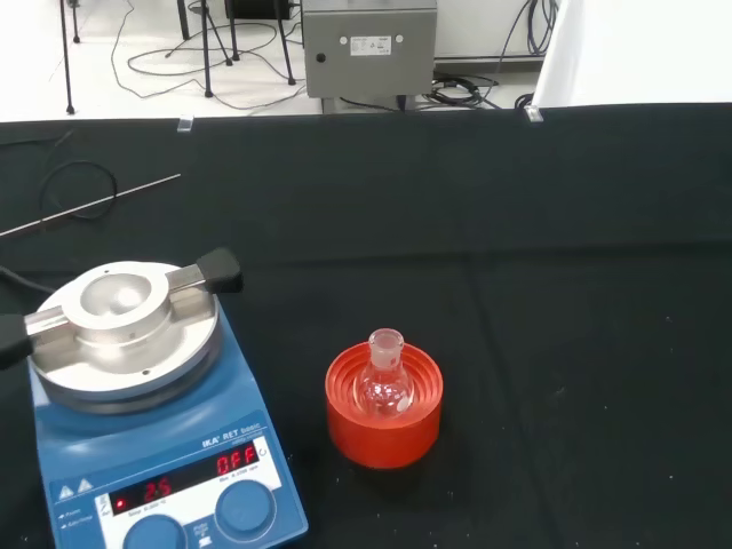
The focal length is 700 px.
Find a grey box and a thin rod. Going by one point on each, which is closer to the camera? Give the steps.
Grey box: pixel (368, 48), depth ~ 233.3 cm
Thin rod: pixel (92, 204), depth ~ 82.7 cm
Depths: 82.7 < 233.3
Closer to the camera: thin rod
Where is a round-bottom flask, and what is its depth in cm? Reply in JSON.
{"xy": [382, 378], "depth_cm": 54.4}
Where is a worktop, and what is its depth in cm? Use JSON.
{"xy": [573, 296], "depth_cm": 71.5}
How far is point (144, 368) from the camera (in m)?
0.513
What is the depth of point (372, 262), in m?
0.753
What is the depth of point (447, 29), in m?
2.754
